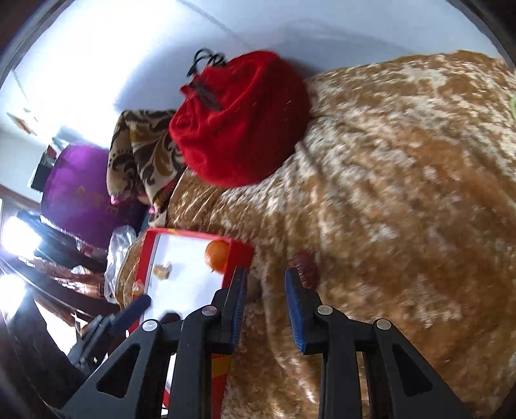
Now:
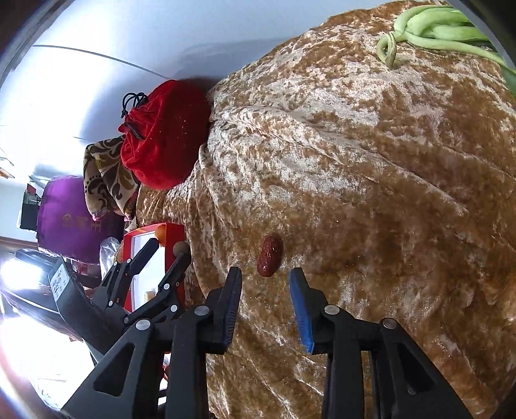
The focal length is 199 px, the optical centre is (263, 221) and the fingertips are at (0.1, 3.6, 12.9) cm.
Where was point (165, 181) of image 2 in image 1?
[233, 176]
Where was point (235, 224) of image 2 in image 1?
[362, 268]
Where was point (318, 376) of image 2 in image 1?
out of view
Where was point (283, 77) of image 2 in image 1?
[425, 95]
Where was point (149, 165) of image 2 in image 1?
[224, 147]
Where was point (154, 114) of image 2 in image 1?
[244, 81]
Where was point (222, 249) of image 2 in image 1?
[327, 296]
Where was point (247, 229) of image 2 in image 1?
[381, 279]
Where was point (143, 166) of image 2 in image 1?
[212, 147]
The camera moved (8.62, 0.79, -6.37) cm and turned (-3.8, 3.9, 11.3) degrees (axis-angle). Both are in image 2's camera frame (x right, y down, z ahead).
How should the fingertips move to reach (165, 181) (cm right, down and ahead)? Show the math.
In image 1: (233, 176)
Lens distortion: too large to triangulate
Estimated depth ≈ 24.9 cm
Right of the camera ≈ -13.7 cm
Down from the camera ≈ -5.5 cm
From the fingertips = (right, down, depth) − fingertips = (-13.7, -5.5, 24.9) − (0.1, 3.6, 12.9) = (-13.8, -9.1, 12.0) cm
If I closed now, would that point be between the fingertips? no
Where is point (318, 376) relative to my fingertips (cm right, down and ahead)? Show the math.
In image 1: out of view, so can't triangulate
Estimated depth ≈ 11.4 cm
Right of the camera ≈ 4.2 cm
Down from the camera ≈ 11.9 cm
From the fingertips = (right, down, depth) − fingertips = (4.2, 11.9, 11.4) − (0.1, 3.6, 12.9) = (4.1, 8.3, -1.5) cm
If I closed now, would that point be between the fingertips? no
